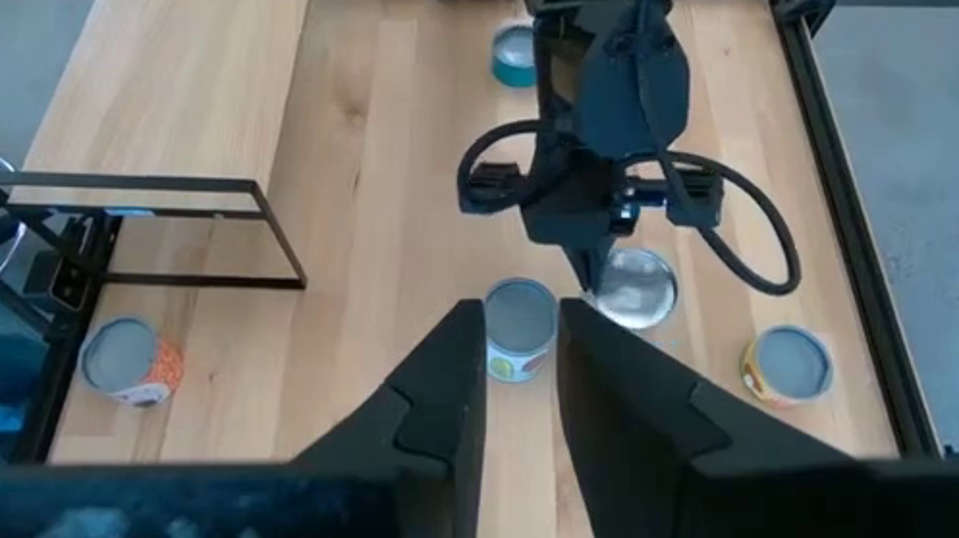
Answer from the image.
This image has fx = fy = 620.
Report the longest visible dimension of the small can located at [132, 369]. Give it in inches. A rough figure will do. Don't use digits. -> Three inches.
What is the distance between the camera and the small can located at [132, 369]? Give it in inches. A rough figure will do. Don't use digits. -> Twenty inches.
